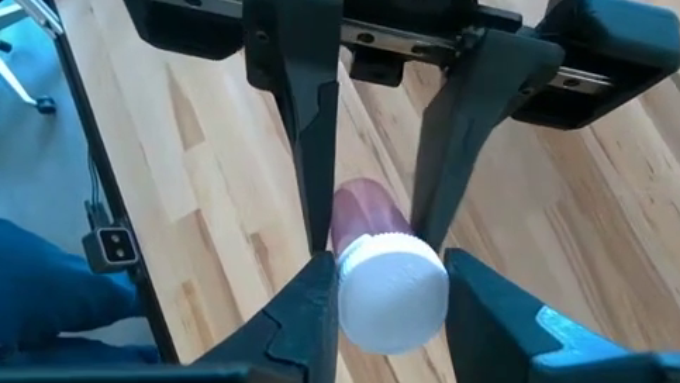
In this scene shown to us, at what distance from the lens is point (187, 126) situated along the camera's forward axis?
21.25 inches

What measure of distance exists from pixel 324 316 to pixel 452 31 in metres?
0.121

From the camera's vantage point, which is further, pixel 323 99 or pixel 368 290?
pixel 323 99

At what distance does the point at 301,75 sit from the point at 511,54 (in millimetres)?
65

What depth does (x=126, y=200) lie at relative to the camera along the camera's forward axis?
0.556m

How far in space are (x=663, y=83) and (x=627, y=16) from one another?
323 millimetres

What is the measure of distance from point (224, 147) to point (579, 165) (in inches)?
14.50

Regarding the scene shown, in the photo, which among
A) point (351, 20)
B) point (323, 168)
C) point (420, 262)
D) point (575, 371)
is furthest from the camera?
point (351, 20)

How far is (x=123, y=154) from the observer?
56.4cm

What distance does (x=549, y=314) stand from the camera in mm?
73

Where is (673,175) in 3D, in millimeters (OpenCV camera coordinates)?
(292, -14, 391)

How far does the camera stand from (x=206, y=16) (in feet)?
0.538

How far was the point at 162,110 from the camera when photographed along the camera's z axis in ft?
1.814

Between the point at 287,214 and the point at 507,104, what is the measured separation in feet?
1.210

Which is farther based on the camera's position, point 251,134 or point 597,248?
point 251,134

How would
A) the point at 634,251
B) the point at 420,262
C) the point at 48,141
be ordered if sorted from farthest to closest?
the point at 48,141 → the point at 634,251 → the point at 420,262

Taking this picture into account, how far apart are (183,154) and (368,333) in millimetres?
480

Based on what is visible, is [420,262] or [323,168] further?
[323,168]

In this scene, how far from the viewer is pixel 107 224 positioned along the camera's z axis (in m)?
0.527

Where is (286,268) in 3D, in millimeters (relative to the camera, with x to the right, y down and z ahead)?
(-57, 82, 487)

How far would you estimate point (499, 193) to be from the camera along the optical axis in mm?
431

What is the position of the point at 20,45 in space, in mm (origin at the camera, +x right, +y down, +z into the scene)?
(-1247, -569, 1782)

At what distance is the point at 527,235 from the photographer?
421 mm
